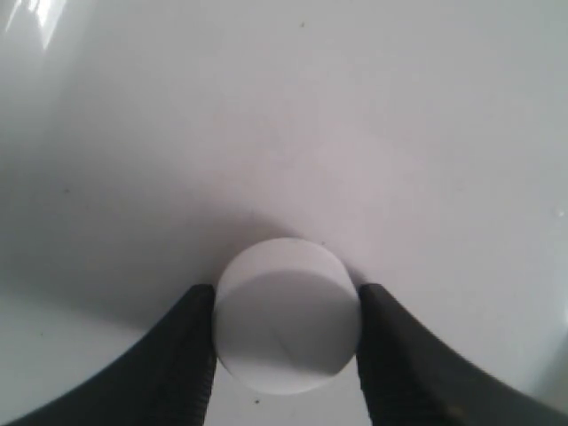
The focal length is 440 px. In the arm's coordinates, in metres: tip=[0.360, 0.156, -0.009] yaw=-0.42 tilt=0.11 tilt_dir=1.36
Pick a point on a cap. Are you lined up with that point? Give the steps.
Cap: pixel (285, 315)
Going straight down, the gripper lands at: (288, 319)
Gap right in the picture ~ -0.002 m
Gap up in the picture ~ 0.011 m
Picture right, in the arm's axes = (cos(yaw), sin(yaw)) = (cos(-0.42), sin(-0.42)) = (0.913, -0.408)
Picture up, in the arm's axes = (-sin(yaw), cos(yaw)) = (0.408, 0.913)
Move = gap right * picture right + gap up * picture up = -0.002 * (0.913, -0.408) + 0.011 * (0.408, 0.913) = (0.003, 0.011) m
Goal = tip + move = (0.360, 0.156) + (0.003, 0.011) = (0.363, 0.167) m
Length of the move = sqrt(0.003**2 + 0.011**2) = 0.011 m
Lined up (within 0.02 m)? 0.011 < 0.02, so yes
